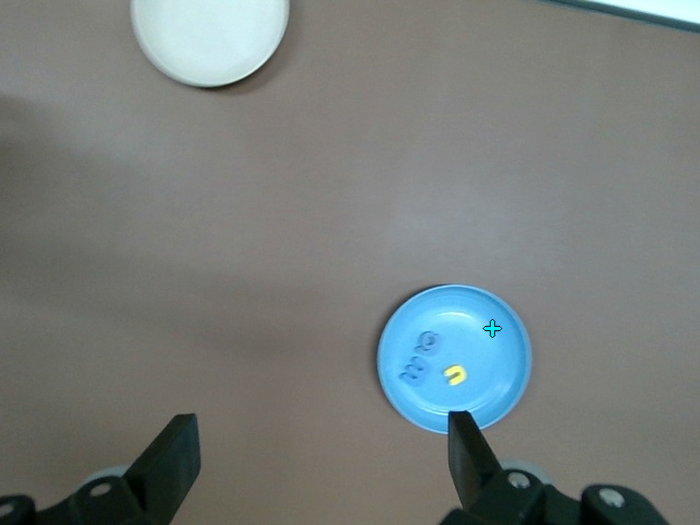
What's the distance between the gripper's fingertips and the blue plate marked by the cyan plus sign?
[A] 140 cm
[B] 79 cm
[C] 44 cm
C
